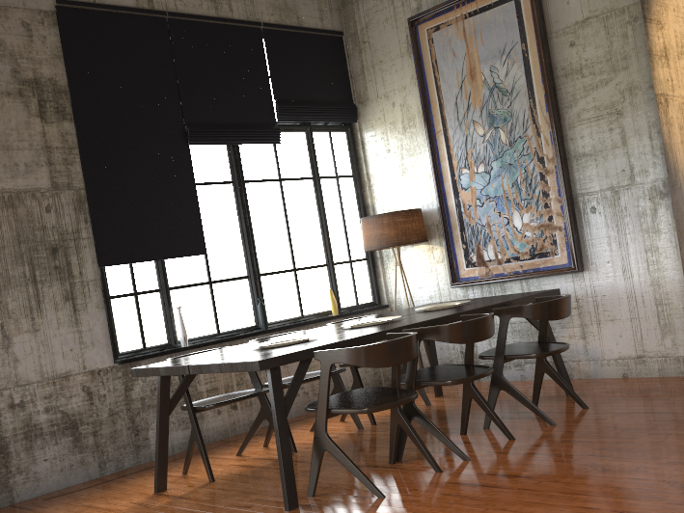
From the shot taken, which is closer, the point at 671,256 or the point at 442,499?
the point at 442,499

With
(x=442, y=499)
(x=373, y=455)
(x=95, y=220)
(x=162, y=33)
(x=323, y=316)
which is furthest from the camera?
(x=323, y=316)

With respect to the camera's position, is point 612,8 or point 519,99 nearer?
point 612,8

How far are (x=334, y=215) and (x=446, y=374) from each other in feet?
13.5

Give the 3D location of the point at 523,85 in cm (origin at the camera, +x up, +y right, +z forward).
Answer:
(176, 187, 890)

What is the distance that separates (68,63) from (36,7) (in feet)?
1.80

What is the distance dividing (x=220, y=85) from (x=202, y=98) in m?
0.31

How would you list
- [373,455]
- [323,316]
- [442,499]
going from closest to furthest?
[442,499] → [373,455] → [323,316]

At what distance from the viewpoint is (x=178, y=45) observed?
890cm

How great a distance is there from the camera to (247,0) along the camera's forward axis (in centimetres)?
961

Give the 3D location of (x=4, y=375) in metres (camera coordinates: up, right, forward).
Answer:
(-1.01, -2.86, 7.16)

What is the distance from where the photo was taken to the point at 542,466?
563 centimetres

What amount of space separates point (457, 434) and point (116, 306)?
342 cm

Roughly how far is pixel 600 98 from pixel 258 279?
3956 mm

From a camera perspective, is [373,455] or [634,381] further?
[634,381]

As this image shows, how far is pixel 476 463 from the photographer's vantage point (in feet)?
19.6

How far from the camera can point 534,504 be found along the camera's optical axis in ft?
15.8

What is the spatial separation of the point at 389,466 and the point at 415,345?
3.63 ft

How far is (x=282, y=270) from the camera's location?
9.59m

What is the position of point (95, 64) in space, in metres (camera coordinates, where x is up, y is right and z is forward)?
(1.83, -2.35, 8.18)

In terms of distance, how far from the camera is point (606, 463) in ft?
17.9

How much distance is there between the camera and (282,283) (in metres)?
9.57

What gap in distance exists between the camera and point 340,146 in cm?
1049
